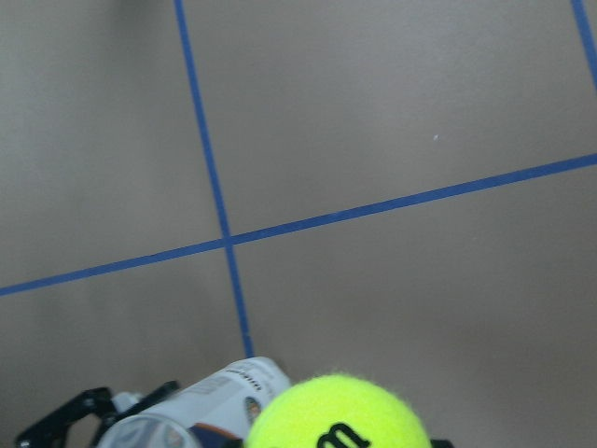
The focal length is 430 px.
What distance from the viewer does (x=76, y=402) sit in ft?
0.983

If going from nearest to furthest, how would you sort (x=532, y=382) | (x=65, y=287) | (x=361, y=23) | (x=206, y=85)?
(x=532, y=382) < (x=361, y=23) < (x=206, y=85) < (x=65, y=287)

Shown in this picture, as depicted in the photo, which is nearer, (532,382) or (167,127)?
(532,382)

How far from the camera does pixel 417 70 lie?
437 millimetres

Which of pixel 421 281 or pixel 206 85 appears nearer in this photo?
pixel 421 281

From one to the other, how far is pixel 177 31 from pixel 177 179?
175 millimetres

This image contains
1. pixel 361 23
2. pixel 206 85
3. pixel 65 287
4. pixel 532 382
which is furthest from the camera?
pixel 65 287

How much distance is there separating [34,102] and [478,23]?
530mm

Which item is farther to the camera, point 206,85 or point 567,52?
point 206,85

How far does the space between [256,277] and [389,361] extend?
0.163 m

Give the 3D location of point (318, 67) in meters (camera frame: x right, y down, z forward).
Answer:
(0.021, -0.166, 0.462)

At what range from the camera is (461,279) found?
419mm

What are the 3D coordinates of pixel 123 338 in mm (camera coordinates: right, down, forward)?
(-205, 136, 503)

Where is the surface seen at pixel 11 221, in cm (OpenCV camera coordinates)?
(-36.5, -0.1, 54.6)

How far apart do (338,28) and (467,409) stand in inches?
16.05

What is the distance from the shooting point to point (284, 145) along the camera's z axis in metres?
0.466

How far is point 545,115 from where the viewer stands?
1.339ft

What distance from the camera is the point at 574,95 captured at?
403 millimetres

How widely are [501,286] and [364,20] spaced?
304 mm

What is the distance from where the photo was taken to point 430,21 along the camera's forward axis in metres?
0.437

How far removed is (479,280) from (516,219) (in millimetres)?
67

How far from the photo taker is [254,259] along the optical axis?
0.469 metres

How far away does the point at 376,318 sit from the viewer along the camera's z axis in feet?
1.433
